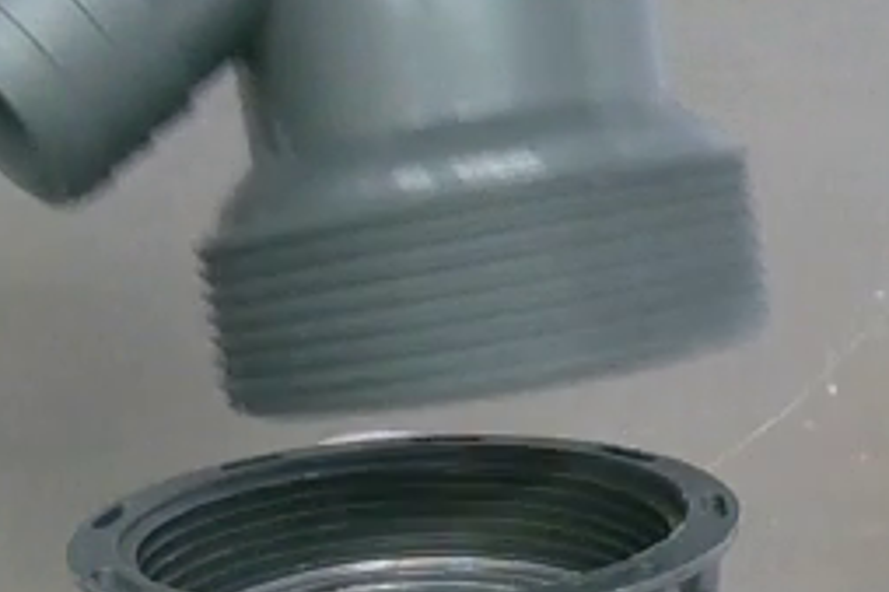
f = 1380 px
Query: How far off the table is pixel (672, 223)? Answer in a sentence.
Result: It's 30.8 cm up.
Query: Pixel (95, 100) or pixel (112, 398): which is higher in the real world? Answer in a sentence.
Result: Pixel (95, 100) is higher.
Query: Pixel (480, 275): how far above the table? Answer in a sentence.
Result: Its height is 30.4 cm.
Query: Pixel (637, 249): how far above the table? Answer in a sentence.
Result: It's 30.8 cm up.
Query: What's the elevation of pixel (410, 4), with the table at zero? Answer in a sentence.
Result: Its height is 30.5 cm.
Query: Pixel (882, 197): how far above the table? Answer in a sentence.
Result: Its height is 0.0 cm.
